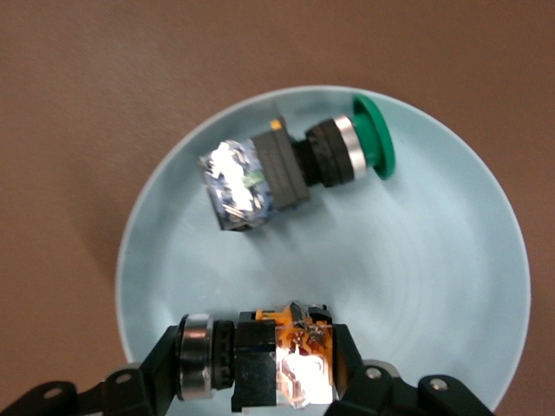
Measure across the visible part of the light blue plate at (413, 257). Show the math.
Physical size ≈ 17.7 cm
Edge pixels: (133, 210), (526, 262)
Apparent size = sqrt((526 - 133)^2 + (262 - 210)^2) = 396 px
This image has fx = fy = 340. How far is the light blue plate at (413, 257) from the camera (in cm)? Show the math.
Distance from the camera = focal length * physical size / apparent size = 340 * 17.7 / 396 = 15.2 cm
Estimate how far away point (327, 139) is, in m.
0.140
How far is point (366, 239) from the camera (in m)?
0.165
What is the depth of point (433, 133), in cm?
15.0
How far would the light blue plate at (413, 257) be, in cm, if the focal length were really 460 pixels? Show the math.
Distance from the camera = focal length * physical size / apparent size = 460 * 17.7 / 396 = 20.6 cm
